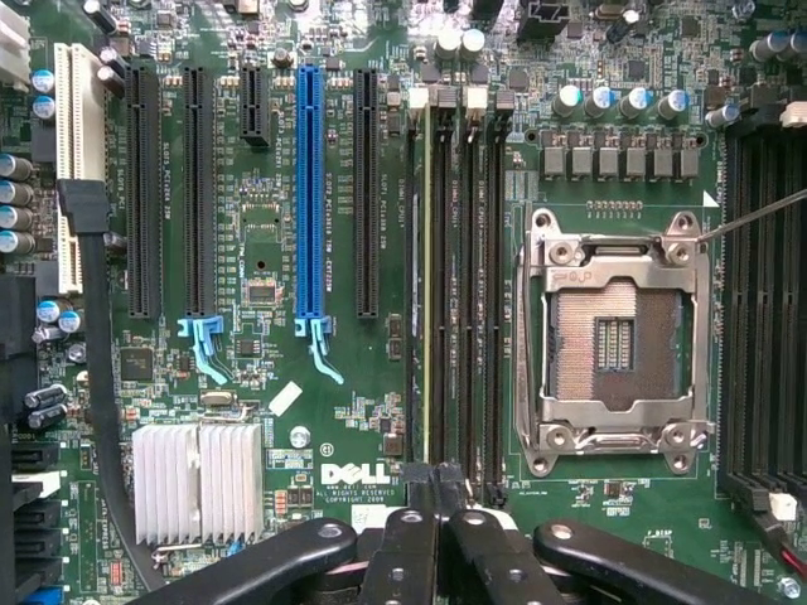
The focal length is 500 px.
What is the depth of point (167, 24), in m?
0.183
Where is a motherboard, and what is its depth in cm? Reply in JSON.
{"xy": [278, 417], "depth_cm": 18.9}
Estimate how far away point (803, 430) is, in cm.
19.4
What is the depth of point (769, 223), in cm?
19.2
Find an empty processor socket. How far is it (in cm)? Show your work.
Location: (614, 334)
Edge pixels: (610, 236), (614, 453)
Span in the image = √((614 − 610)² + (453 − 236)²) = 217 px
True span ≈ 8.3 cm
Distance from the camera = focal length × true span ÷ span in the image = 500 × 8.3 ÷ 217 = 19.1 cm
